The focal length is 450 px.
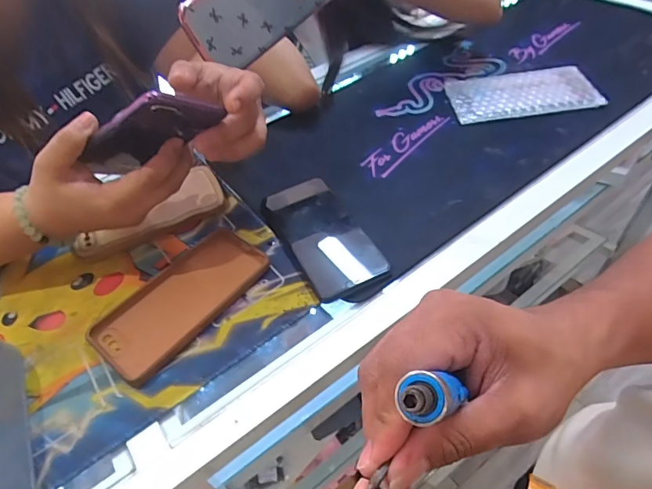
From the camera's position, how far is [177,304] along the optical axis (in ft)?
1.32

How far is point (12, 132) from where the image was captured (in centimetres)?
54.1

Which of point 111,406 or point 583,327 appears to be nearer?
point 583,327

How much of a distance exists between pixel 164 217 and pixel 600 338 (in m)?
0.40

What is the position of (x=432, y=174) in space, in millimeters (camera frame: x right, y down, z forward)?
(119, -78, 495)

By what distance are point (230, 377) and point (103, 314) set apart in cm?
13.8

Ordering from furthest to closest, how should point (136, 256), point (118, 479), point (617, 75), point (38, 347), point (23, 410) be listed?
point (617, 75), point (136, 256), point (38, 347), point (23, 410), point (118, 479)

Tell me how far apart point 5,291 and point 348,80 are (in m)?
0.52

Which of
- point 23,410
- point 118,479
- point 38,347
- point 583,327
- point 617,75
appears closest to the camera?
point 583,327

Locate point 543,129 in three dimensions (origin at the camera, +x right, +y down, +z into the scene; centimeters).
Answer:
(25.6, -13.5, 52.4)

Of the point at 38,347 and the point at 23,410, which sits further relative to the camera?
the point at 38,347

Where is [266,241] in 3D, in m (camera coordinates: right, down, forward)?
(-0.060, -0.003, 0.446)

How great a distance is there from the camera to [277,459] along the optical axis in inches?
28.68

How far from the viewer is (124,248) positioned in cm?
44.8

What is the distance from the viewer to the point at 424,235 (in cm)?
43.8

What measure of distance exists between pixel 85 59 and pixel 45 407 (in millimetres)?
437

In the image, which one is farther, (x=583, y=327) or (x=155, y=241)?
(x=155, y=241)

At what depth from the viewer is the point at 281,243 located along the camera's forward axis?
439 millimetres

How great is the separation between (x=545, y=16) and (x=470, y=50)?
0.464 ft

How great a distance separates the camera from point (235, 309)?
1.297 ft

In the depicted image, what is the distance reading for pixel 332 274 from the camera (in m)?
0.40

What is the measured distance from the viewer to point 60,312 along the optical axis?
40.6cm

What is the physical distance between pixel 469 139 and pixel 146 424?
1.462 feet
